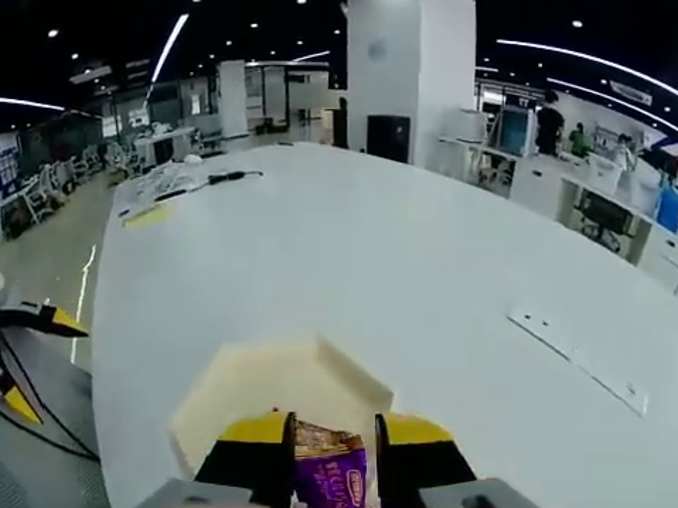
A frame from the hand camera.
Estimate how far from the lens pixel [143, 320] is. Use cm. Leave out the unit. 38.9
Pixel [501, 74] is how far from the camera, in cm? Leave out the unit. 513.2
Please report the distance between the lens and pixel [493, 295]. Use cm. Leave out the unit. 45.4
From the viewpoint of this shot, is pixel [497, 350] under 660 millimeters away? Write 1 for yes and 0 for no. 1
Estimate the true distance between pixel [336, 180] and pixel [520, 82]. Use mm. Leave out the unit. 6687
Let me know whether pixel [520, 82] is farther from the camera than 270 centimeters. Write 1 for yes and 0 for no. 1
